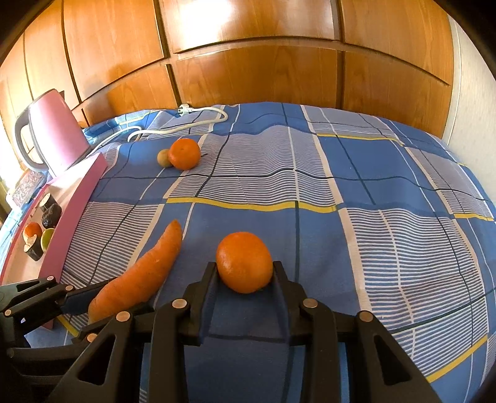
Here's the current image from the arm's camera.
If you nudge a selection box from the small yellow fruit @ (162, 157) to the orange @ (243, 258) on this image using arrow keys, do you press right or left? Right
Which way does the small yellow fruit @ (162, 157) slide in the picture if it's pulled away from the orange @ (243, 258), left or right? Left
With two side-by-side cameras at this spot, which would have the smaller pixel offset between views: the small yellow fruit @ (162, 157) or the orange @ (243, 258)? The small yellow fruit
Rejecting the object shown lower in the frame, which of the orange @ (243, 258) or the small yellow fruit @ (162, 157) would be chosen? The small yellow fruit
